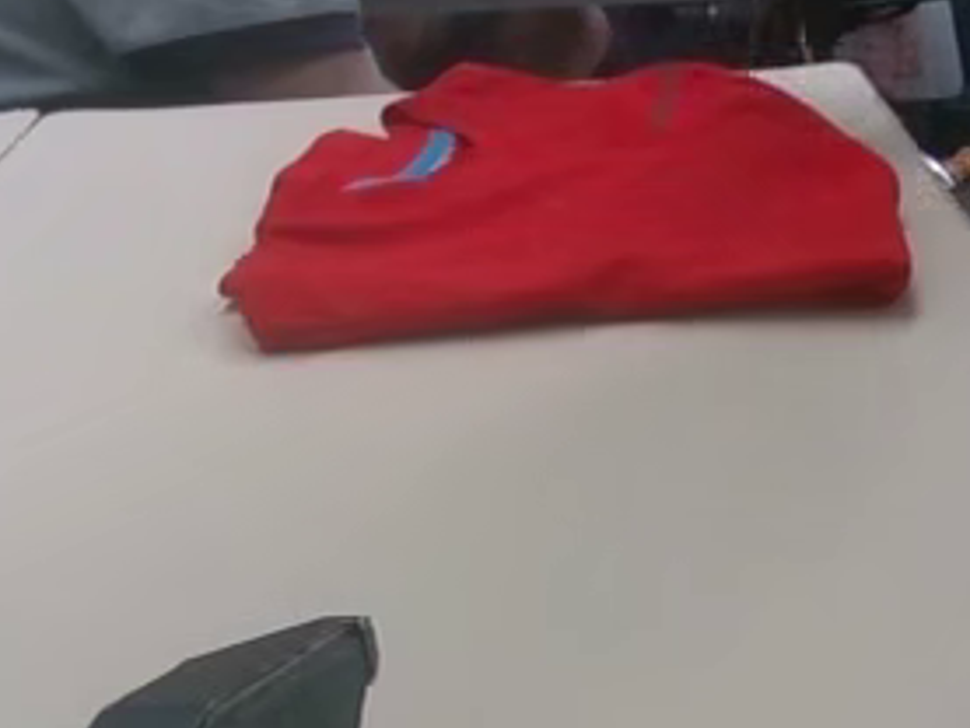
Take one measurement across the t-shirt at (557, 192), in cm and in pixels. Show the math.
Actual size ≈ 21.6 cm
Endpoints: (262, 216), (890, 167)
Size in pixels = √((890 - 262)² + (216 - 167)²) = 630 px
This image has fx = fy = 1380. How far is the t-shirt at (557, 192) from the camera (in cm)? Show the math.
Depth = focal length · actual size / size in pixels = 1380 · 21.6 / 630 = 47.3 cm
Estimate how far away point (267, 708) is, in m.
0.08
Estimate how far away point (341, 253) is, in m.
0.45
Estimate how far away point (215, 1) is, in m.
0.88
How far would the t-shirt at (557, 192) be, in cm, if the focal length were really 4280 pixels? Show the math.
Depth = focal length · actual size / size in pixels = 4280 · 21.6 / 630 = 146.7 cm
